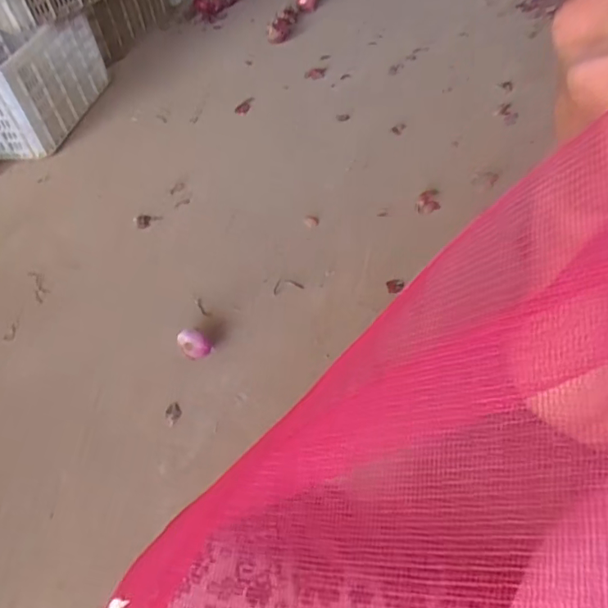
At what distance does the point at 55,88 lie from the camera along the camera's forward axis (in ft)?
4.980

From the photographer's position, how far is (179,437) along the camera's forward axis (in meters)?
0.945

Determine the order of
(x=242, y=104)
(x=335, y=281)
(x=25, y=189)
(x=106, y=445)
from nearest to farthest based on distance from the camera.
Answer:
(x=106, y=445)
(x=335, y=281)
(x=25, y=189)
(x=242, y=104)

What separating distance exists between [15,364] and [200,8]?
1489 millimetres

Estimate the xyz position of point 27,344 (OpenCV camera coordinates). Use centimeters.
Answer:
(-58.7, 8.5, 111.6)

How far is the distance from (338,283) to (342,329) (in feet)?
0.367

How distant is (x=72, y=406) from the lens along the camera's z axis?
994 millimetres

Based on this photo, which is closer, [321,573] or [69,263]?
[321,573]

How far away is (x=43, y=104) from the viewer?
1.481 meters

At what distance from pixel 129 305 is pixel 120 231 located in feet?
0.841

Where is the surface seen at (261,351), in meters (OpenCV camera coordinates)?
(-0.083, 0.093, 1.037)

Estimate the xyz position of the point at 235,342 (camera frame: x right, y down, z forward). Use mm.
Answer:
(-136, 76, 1044)

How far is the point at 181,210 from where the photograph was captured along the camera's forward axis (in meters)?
1.354

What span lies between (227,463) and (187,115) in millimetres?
1155

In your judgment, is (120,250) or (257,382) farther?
(120,250)

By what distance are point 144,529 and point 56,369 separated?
0.392 metres

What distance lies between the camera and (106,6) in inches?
69.24

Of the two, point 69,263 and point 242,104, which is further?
point 242,104

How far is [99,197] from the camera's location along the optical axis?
1461 millimetres

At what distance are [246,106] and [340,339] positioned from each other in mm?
929

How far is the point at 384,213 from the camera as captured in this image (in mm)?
1240

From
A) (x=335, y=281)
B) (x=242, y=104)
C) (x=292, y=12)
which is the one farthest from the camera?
(x=292, y=12)

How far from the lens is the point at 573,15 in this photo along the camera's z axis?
0.560 ft
